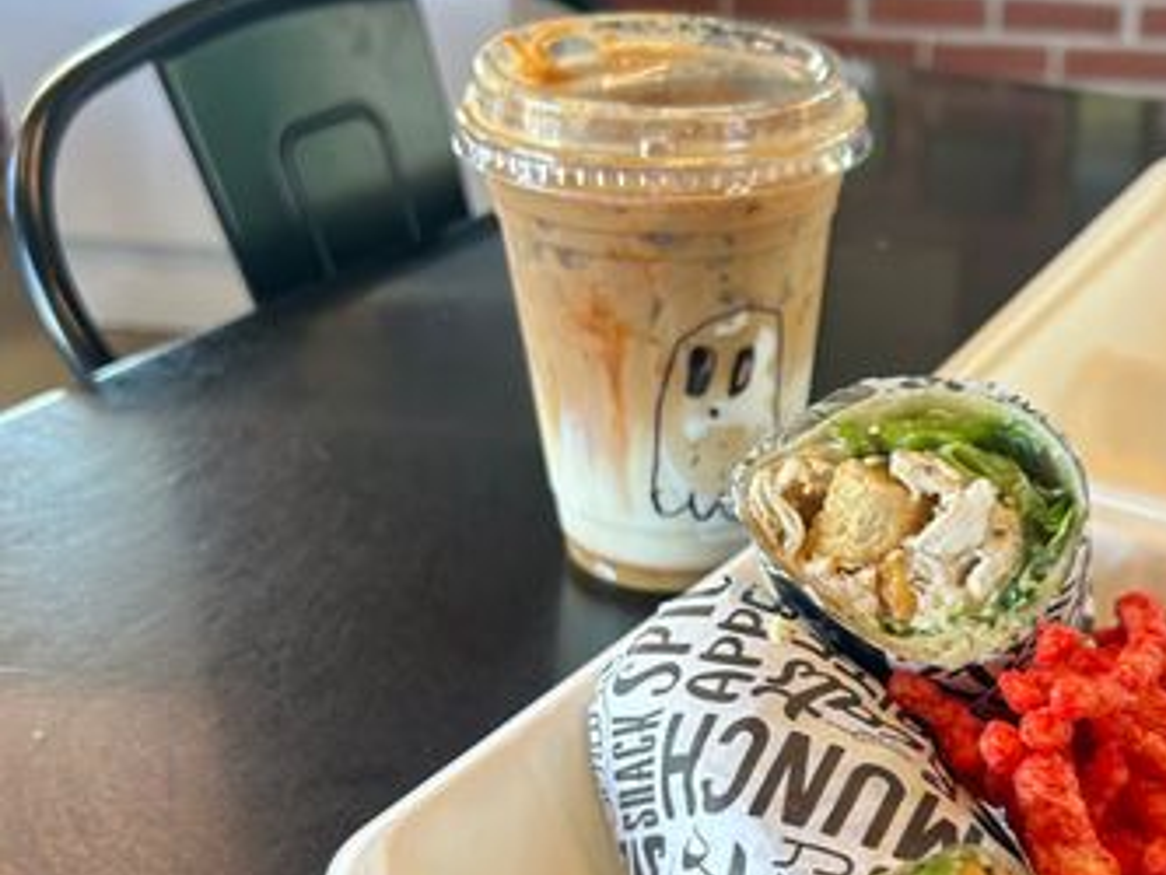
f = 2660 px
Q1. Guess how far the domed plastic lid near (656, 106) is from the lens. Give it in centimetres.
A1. approx. 66.3 cm

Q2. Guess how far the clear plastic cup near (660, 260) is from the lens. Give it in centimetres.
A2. approx. 64.0 cm

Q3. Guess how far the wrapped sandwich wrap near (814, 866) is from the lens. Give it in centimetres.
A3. approx. 51.5 cm

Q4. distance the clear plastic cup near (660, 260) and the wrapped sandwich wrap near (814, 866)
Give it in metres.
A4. approx. 0.185 m

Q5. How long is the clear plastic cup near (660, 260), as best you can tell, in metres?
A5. approx. 0.141 m

